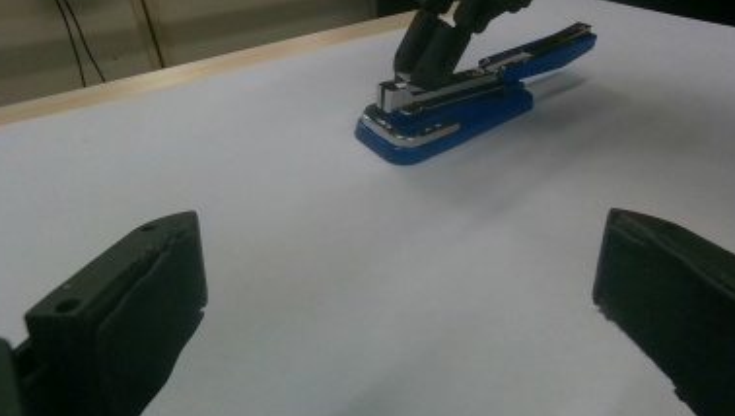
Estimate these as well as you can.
- From the camera, how far is the surface at (304, 76) in cm? Digits only.
= 35.8
- At what distance from the camera does the surface at (90, 39) appear in cm? Digits only.
= 115.5
- Order the surface at (199, 179) and the surface at (728, 104) by distance to the camera: which is closest?
= surface at (199, 179)
